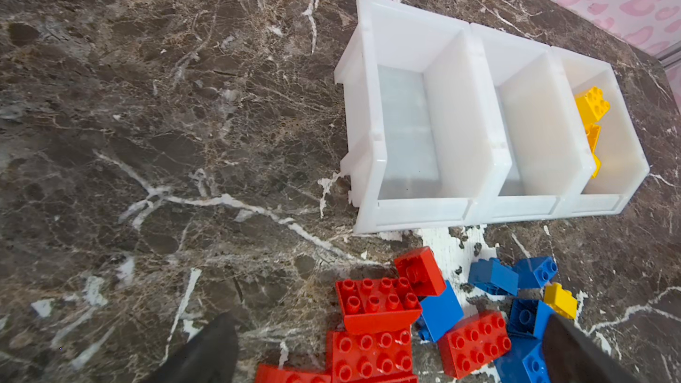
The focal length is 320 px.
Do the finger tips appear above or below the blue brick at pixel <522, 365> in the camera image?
Above

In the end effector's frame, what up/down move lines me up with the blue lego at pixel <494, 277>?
Down by 139 millimetres

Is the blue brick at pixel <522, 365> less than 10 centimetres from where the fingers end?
No

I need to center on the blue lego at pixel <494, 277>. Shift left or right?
Right

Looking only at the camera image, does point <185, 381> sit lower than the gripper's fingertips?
Yes

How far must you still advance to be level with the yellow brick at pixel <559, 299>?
Around 169 millimetres

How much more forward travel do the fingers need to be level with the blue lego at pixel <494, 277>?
Around 145 millimetres

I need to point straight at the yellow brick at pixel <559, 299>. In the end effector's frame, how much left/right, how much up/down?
Right by 182 millimetres, down by 195 millimetres

